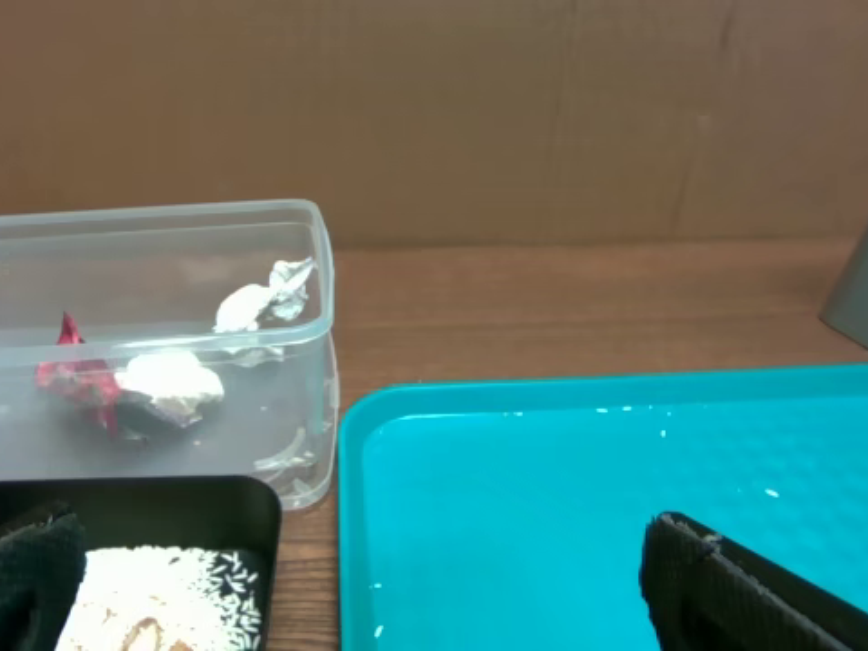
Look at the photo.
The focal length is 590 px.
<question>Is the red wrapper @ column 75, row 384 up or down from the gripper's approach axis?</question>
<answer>down</answer>
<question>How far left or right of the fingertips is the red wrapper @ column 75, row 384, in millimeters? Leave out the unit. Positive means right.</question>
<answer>-134</answer>
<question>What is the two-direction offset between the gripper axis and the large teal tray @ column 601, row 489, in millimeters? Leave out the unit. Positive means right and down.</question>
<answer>[129, 147]</answer>
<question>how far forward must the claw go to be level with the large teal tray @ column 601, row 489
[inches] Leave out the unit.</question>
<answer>7.0</answer>
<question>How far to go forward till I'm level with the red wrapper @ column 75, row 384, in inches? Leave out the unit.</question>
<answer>6.4</answer>
